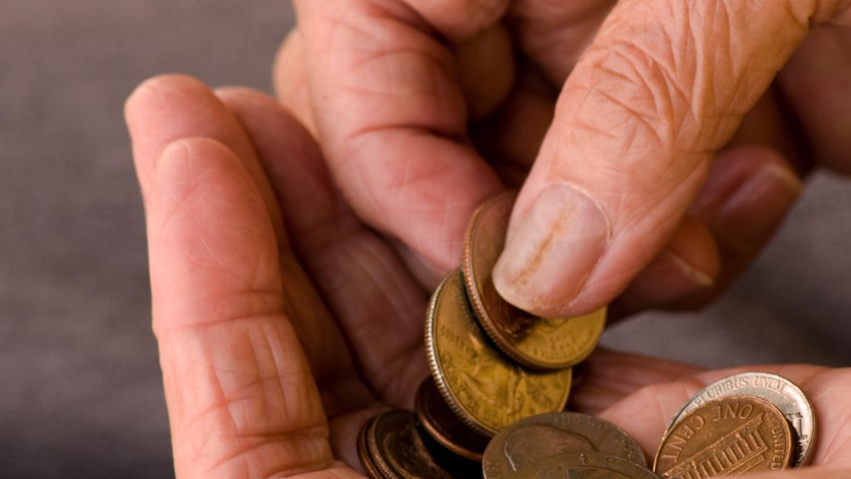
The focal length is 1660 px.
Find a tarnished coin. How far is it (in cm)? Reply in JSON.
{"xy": [511, 318], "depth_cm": 24.0}
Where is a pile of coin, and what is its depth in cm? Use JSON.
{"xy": [528, 400], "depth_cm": 24.1}
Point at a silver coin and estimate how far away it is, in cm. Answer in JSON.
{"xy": [769, 394], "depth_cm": 21.7}
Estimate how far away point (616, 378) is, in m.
0.247
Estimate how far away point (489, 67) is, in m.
0.282
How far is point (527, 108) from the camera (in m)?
0.291
